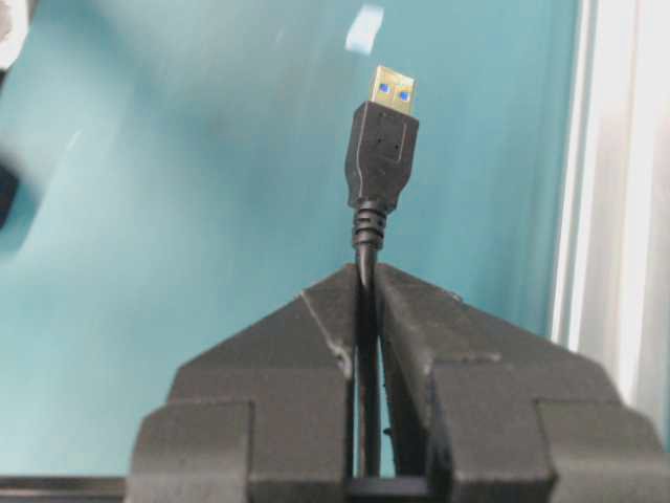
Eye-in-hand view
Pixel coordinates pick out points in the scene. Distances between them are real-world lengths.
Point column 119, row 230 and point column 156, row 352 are 47 millimeters apart.
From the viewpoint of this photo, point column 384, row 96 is 166 millimeters away.
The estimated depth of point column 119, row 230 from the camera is 242 millimeters.
